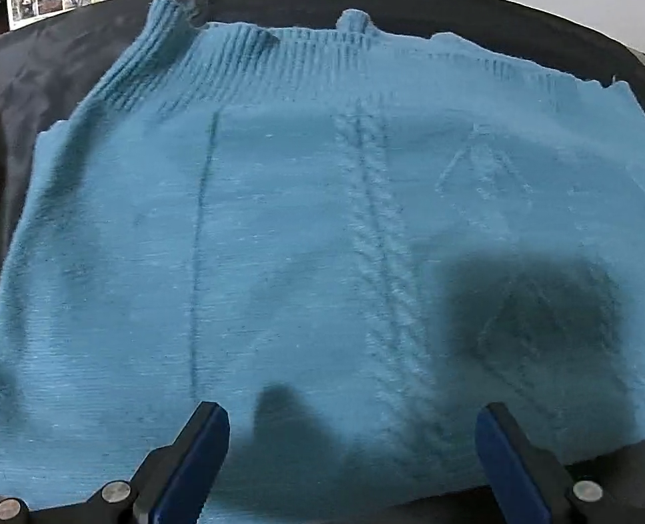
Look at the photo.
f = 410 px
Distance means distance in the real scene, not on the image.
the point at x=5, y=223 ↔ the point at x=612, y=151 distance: 16.5 in
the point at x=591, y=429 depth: 6.0 in
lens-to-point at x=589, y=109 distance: 10.8 in
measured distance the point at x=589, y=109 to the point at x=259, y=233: 11.4 in
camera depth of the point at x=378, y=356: 6.3 in
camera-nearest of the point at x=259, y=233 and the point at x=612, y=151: The point at x=259, y=233
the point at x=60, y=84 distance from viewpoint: 9.4 in
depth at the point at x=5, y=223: 7.4 in
